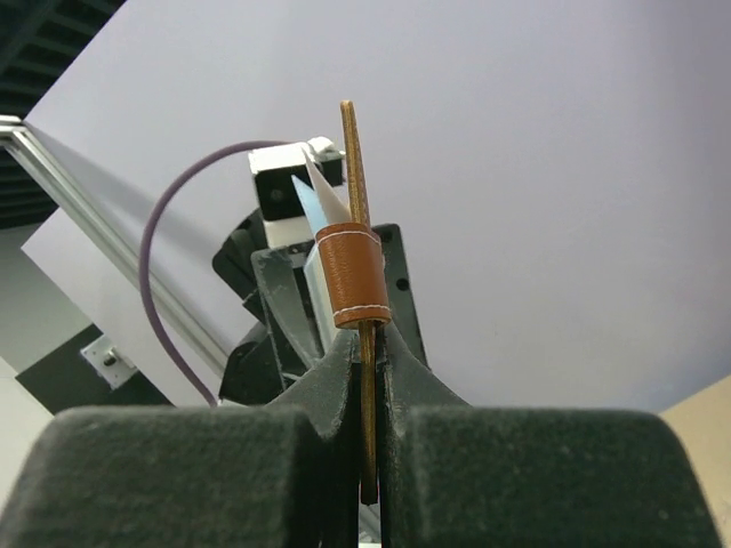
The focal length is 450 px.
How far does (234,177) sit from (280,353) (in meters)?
0.46

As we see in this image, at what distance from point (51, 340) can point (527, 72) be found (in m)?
3.13

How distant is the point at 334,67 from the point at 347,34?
4.4cm

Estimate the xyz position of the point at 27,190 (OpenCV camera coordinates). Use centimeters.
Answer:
(-221.6, -57.8, 284.1)

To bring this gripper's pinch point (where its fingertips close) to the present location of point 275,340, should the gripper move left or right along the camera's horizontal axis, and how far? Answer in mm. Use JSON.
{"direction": "left", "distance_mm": 56}

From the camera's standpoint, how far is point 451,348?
0.71m

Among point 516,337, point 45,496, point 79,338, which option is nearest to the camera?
point 45,496

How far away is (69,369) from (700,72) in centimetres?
129.1

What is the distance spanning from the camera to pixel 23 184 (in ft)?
9.11

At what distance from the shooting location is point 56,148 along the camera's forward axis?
0.68 meters

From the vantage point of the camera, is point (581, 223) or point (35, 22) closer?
point (581, 223)

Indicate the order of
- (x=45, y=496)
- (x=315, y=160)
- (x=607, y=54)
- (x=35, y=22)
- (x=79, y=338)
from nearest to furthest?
(x=45, y=496), (x=315, y=160), (x=607, y=54), (x=79, y=338), (x=35, y=22)

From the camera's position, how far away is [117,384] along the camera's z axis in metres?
1.06

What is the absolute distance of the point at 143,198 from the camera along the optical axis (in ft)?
2.24

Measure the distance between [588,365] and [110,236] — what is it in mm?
759

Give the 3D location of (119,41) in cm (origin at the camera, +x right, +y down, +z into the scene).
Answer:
(-35.4, -33.3, 61.8)

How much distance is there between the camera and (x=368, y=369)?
10.3 cm

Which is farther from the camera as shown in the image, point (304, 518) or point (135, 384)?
point (135, 384)

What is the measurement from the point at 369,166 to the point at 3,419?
274.5 cm

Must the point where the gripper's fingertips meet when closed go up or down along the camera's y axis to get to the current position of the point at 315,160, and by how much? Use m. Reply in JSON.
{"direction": "up", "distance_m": 0.088}

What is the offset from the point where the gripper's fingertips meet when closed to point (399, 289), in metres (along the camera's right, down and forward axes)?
(0.017, -0.010, 0.124)

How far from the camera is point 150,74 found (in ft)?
2.05

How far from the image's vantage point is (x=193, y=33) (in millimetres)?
600

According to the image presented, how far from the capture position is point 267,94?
2.013 ft

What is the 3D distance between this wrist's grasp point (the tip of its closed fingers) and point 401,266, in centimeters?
13.4

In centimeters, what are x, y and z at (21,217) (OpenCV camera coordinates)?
(-240.8, -42.8, 302.8)
